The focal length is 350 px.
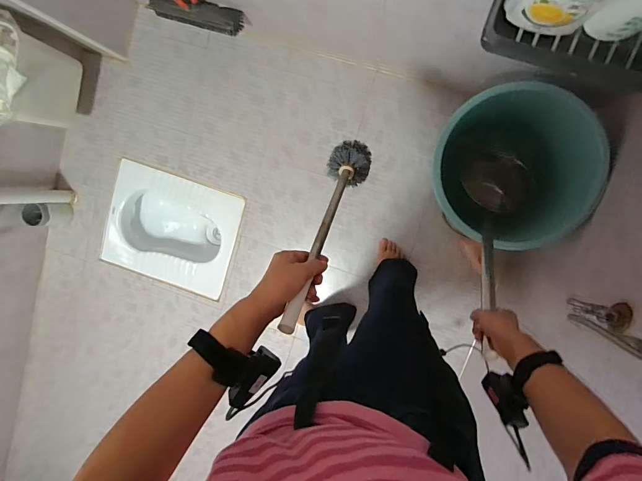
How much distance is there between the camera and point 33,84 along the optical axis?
3.186 feet

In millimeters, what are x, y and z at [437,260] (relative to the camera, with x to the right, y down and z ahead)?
(396, 68, 1194)

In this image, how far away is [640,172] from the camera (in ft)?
2.273

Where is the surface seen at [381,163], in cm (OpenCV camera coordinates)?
(20.2, -25.8, 117.9)

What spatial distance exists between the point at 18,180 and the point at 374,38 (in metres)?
1.124

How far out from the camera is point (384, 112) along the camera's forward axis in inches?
45.51

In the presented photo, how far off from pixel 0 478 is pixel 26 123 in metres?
1.435

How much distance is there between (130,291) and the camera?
1364mm

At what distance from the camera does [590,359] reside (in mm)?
660

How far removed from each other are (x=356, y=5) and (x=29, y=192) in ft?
3.795

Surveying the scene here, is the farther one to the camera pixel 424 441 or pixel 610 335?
pixel 610 335

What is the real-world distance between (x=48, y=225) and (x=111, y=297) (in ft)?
1.116

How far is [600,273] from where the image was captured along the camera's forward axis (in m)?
0.719

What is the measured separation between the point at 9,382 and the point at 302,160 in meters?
1.452

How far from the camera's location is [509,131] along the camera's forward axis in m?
0.932

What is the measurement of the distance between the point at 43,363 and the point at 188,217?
0.793 meters

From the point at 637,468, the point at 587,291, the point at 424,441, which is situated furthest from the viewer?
the point at 587,291

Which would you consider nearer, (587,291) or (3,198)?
(587,291)

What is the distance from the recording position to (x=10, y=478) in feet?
4.685

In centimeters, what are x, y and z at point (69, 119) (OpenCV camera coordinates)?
(-82.4, -39.5, 115.5)

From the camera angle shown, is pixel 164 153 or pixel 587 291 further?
pixel 164 153

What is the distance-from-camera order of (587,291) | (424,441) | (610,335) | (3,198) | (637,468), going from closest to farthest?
(637,468), (424,441), (610,335), (587,291), (3,198)

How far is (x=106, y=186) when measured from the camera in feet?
4.254
